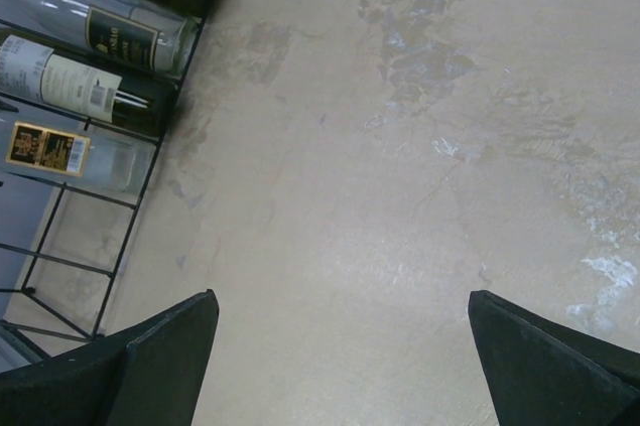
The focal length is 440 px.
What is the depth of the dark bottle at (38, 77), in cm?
51.6
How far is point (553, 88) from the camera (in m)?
0.35
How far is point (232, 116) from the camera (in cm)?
53.0
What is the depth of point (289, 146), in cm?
47.3
